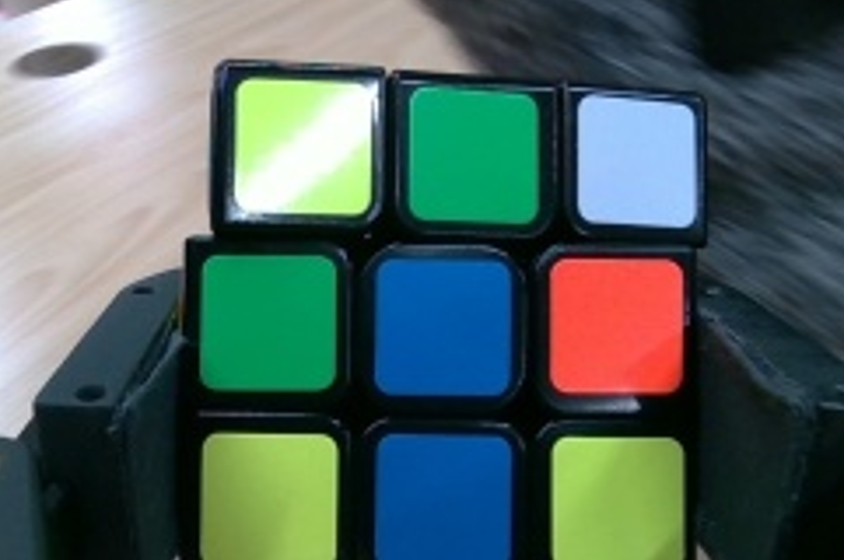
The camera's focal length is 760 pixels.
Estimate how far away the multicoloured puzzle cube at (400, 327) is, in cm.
9.0
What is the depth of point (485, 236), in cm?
8.9
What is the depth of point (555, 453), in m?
0.087
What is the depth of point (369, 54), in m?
0.419
